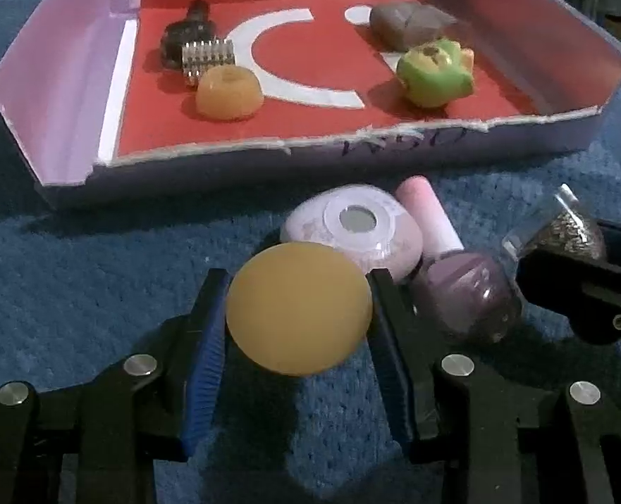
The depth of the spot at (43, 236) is 16.5 cm.
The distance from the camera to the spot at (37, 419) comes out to 6.6 cm.
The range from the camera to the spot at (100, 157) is 19.5 cm.
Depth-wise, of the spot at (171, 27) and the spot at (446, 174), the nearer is the spot at (446, 174).
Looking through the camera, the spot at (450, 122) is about 17.1 cm away.
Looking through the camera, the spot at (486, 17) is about 30.0 cm away.
